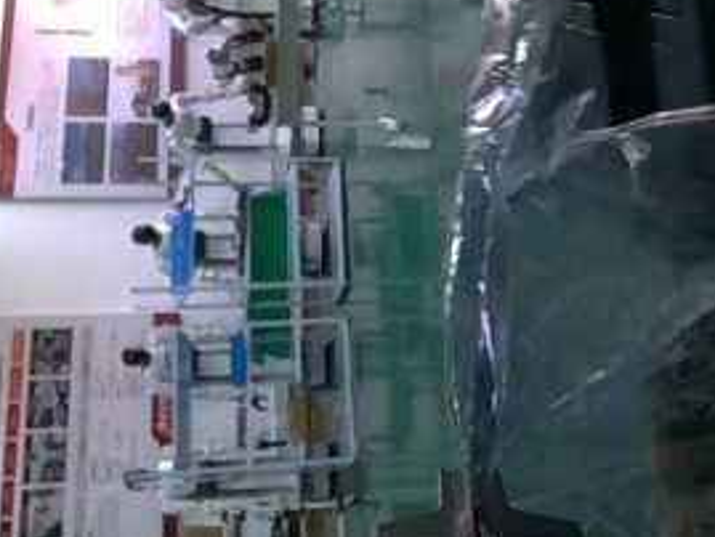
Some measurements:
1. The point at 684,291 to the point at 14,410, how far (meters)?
Approximately 7.49 meters.
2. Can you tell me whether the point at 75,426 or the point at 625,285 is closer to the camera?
The point at 625,285.
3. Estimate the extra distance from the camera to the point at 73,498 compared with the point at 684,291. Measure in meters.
Approximately 6.98 meters.
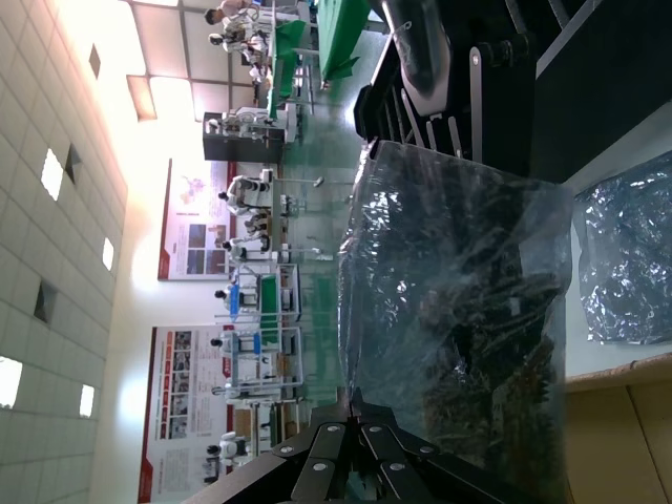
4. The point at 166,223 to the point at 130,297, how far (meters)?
Approximately 1.53 meters.
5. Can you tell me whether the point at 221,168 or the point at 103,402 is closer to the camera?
The point at 103,402.
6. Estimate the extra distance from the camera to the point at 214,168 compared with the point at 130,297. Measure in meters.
Approximately 1.11 meters.
